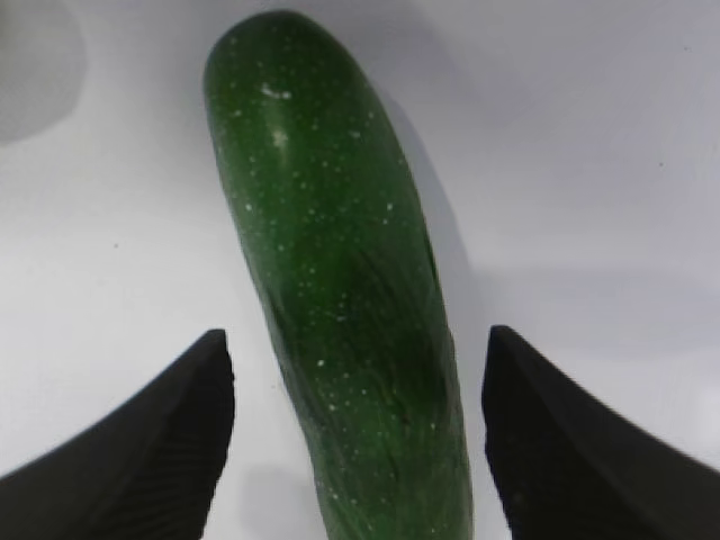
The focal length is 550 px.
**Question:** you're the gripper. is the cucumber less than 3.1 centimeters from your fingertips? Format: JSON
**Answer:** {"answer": true}

